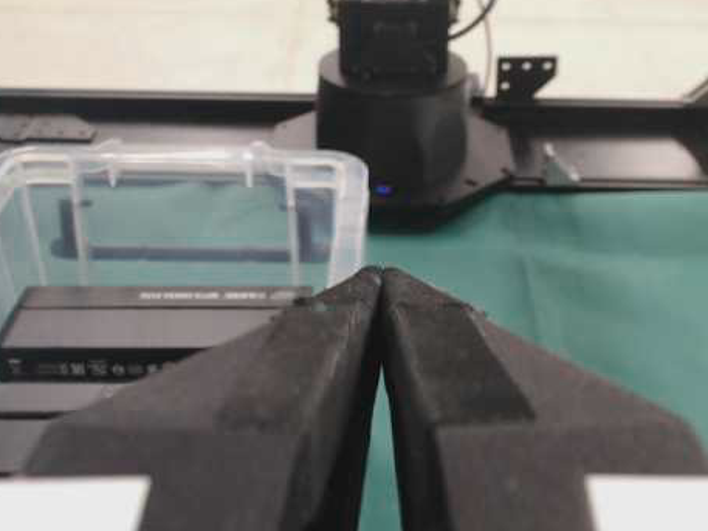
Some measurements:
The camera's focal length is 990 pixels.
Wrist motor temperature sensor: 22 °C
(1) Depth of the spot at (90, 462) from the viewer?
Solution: 0.080 m
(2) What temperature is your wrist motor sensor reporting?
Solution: 22 °C
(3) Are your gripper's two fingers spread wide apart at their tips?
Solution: No, the tips of my fingers are together.
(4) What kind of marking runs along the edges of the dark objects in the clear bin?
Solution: There is small, pale printed text and symbols along their edges.
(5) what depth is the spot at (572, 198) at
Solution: 0.688 m
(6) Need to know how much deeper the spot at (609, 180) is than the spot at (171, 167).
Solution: 0.236 m
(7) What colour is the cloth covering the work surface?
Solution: The cloth is green.
